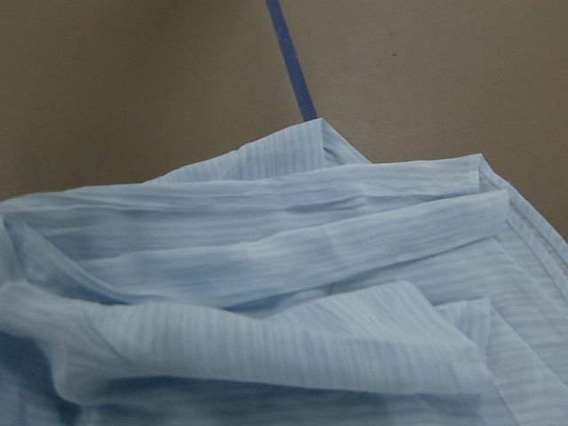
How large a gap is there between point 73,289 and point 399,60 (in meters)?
0.260

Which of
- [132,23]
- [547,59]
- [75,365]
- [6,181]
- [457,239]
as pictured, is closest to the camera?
[75,365]

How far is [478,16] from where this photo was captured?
0.314m

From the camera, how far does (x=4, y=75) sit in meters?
0.311

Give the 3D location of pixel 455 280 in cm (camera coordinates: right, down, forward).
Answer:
(9.3, 3.7, 22.4)

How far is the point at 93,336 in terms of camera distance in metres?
0.187

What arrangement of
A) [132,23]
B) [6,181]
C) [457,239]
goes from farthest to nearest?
1. [132,23]
2. [6,181]
3. [457,239]

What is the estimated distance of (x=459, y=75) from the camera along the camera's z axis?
0.952 feet

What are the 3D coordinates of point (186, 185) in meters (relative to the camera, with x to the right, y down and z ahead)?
(-0.060, -0.016, 0.252)

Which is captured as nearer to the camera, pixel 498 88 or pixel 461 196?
pixel 461 196

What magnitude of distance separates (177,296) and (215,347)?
5.0 centimetres

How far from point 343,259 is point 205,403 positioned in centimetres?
10.2

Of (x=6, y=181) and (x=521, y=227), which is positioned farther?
(x=6, y=181)

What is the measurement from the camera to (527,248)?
22.9cm

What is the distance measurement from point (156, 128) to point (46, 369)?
0.528 feet

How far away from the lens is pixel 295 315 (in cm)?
20.8

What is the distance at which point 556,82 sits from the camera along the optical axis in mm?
283

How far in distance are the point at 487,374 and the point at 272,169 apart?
0.530 ft

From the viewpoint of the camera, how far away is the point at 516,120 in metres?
0.271

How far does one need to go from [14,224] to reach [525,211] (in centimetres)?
28.4

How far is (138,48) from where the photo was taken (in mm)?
317

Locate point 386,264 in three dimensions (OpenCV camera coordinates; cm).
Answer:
(5.6, 3.0, 22.8)

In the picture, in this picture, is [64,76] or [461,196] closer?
[461,196]
